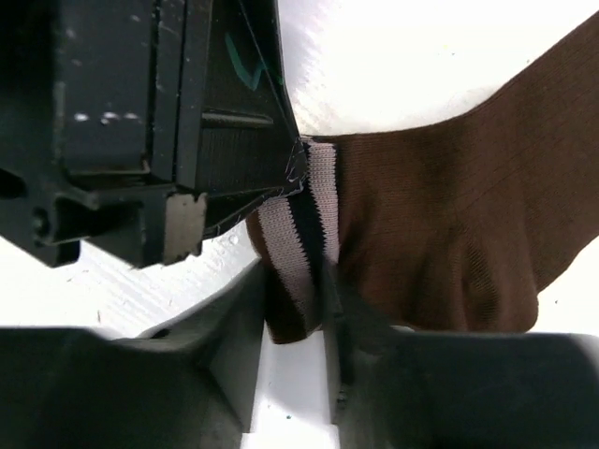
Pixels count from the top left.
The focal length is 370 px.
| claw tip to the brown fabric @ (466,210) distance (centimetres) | 7.5 |
